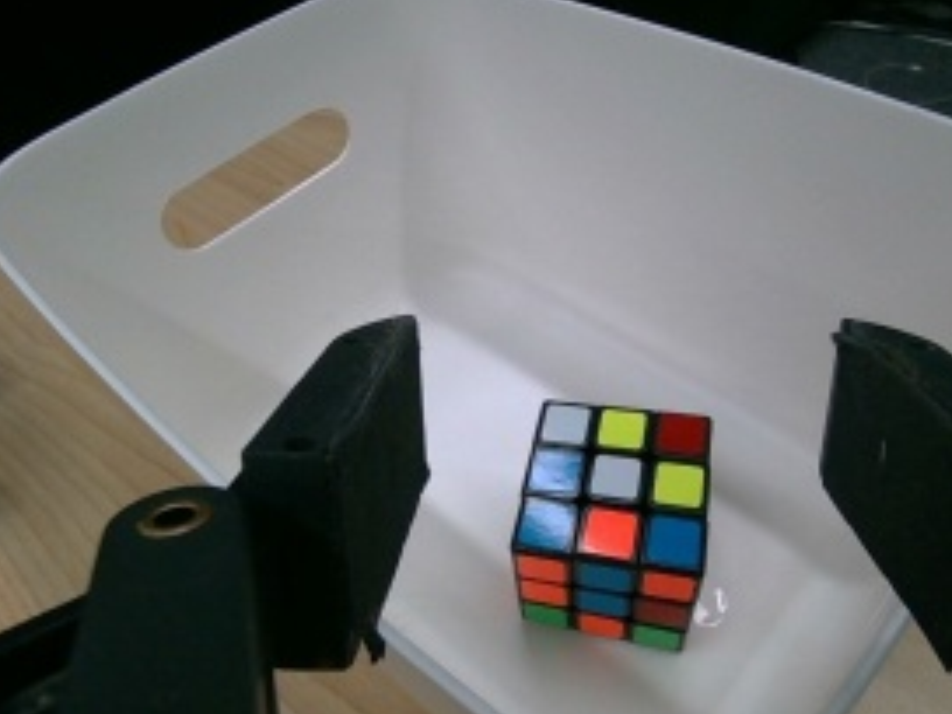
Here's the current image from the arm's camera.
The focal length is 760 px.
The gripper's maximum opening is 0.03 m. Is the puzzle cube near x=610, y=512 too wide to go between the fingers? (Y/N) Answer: Y.
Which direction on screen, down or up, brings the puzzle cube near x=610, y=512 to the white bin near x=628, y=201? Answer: Up.
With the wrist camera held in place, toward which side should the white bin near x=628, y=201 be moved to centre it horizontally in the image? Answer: Left.
